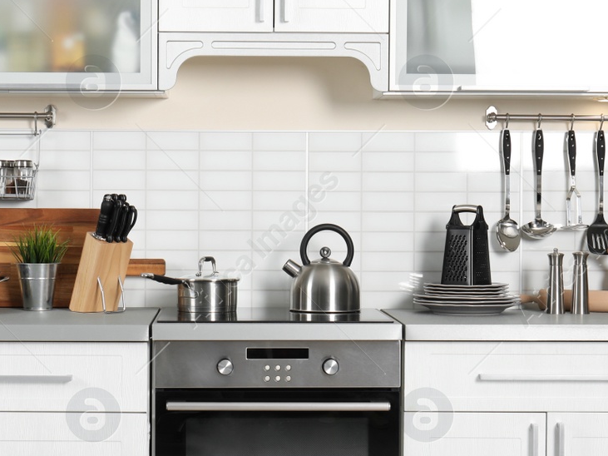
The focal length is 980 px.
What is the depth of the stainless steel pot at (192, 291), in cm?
276.0
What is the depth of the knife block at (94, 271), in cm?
283.4
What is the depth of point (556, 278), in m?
2.930
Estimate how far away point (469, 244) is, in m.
2.969
